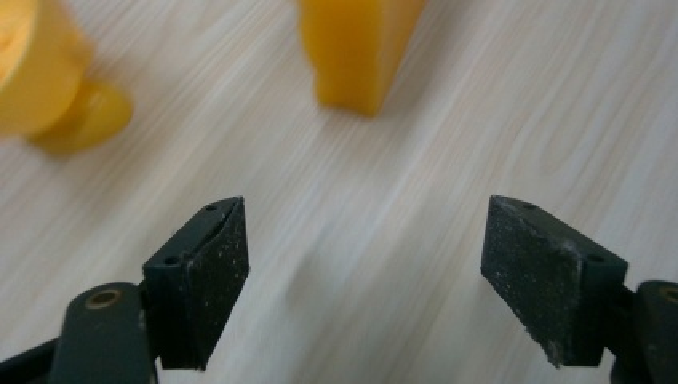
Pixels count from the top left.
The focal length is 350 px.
Of the point at (430,343) and the point at (168,236), the one with the larger depth is the point at (168,236).
The actual distance between the point at (456,344) and the point at (99,138) is close to 17.2 centimetres.
The z-distance from the camera to the point at (595,341) is 6.6 centimetres.
The depth of the point at (285,168) exceeds that of the point at (456,344) by 3.0 centimetres.
